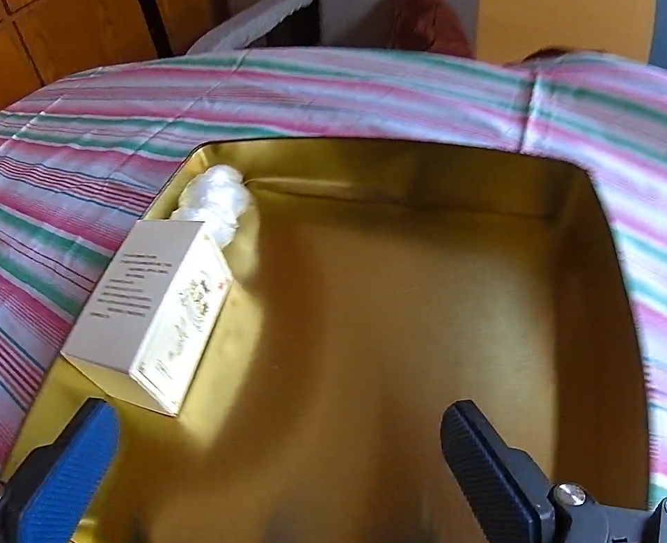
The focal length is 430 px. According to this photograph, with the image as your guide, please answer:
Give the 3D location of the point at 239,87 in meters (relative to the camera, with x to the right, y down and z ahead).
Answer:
(-0.103, -0.212, 0.453)

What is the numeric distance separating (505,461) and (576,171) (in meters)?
0.215

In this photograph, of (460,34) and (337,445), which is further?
(460,34)

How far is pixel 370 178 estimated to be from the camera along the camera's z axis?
29.2cm

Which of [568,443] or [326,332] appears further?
[326,332]

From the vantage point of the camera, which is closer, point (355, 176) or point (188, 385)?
point (188, 385)

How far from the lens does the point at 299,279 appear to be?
268 mm

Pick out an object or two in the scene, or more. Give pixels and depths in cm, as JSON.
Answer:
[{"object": "wide gold tray", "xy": [421, 350], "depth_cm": 22.9}, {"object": "cream box", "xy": [150, 313], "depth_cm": 19.1}, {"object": "crumpled white wad", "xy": [216, 201], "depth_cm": 26.7}]

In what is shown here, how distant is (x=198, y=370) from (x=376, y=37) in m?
0.857

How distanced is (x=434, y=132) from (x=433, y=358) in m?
0.215

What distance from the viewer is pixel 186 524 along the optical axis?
0.175 metres

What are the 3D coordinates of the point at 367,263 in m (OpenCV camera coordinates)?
(0.022, -0.005, 0.271)

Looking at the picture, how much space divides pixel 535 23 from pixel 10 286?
0.960m

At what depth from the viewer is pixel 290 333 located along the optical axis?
0.244 metres

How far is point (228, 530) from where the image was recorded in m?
0.174

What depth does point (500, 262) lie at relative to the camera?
261 mm

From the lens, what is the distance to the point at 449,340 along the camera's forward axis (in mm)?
231

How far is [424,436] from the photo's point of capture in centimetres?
19.9
